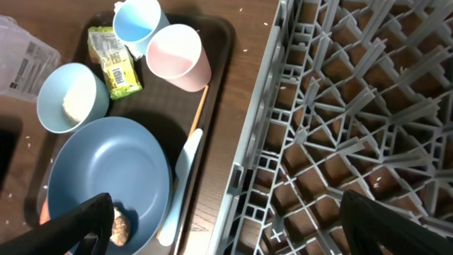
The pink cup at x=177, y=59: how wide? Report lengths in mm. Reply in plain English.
The real width of the pink cup at x=177, y=59 is roughly 90 millimetres.
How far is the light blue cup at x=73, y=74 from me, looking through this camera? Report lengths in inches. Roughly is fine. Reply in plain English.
Looking through the camera, the light blue cup at x=73, y=74 is about 16 inches away.
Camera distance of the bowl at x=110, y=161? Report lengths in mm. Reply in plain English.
Seen from the camera, the bowl at x=110, y=161 lies at a depth of 375 millimetres.
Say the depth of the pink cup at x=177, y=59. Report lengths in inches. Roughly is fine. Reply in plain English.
In camera coordinates, the pink cup at x=177, y=59 has a depth of 13 inches.
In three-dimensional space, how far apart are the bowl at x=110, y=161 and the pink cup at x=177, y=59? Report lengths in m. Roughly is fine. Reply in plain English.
The Euclidean distance from the bowl at x=110, y=161 to the pink cup at x=177, y=59 measures 0.20 metres.
